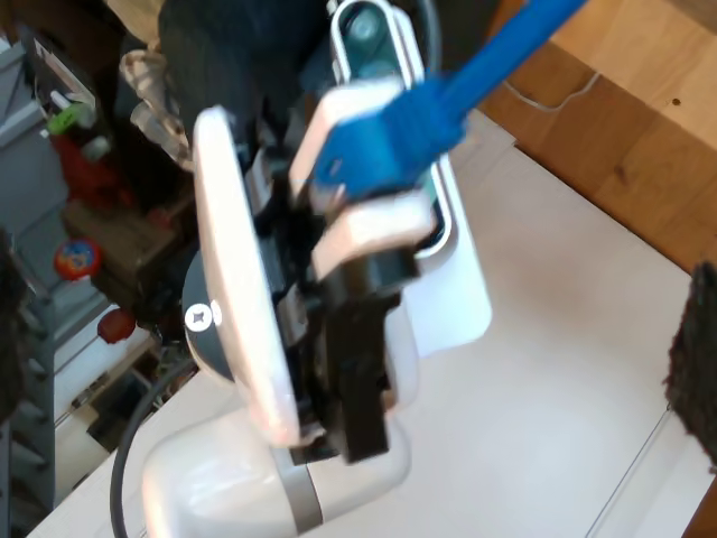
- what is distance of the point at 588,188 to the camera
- I'd estimate 2.1 m.
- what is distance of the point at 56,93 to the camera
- I'd estimate 3.0 m.
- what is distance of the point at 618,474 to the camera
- I'd estimate 1.7 m.
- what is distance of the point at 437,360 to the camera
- I'd estimate 1.8 m.
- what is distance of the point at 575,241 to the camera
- I'd estimate 2.1 m.
